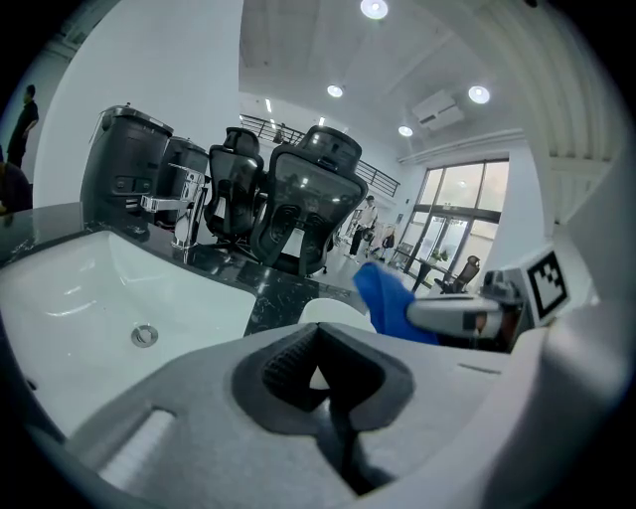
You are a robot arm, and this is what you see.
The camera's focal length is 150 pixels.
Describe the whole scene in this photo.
A wide fisheye view shows a white sink in a dark counter, with gripper parts and a blue object in the foreground. Behind the counter are black mesh office chairs in a bright, high-ceilinged room. A few people stand further back, and there are tall windows on the right.
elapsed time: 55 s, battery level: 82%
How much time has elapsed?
55 s
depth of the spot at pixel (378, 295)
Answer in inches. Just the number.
6.7
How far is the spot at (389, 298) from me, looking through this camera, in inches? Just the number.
6.4
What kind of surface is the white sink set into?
A dark, glossy countertop
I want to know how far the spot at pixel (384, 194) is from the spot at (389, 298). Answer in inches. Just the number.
246.1
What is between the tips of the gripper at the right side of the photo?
Something blue
